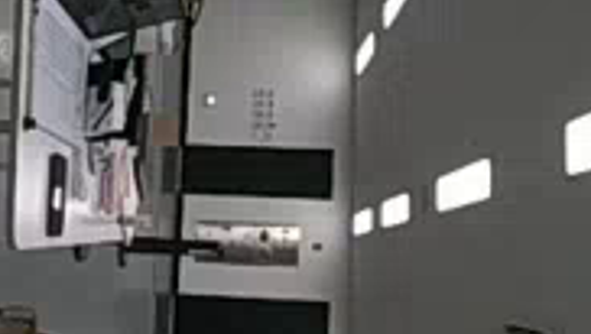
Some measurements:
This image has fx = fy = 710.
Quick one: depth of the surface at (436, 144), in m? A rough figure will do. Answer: about 6.51 m
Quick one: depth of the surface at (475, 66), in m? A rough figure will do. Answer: about 5.52 m
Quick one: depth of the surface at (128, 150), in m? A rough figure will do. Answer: about 1.63 m
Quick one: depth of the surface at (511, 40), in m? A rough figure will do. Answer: about 4.79 m
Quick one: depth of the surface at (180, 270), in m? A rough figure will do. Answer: about 10.83 m
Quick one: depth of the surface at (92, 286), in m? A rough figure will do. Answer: about 5.24 m
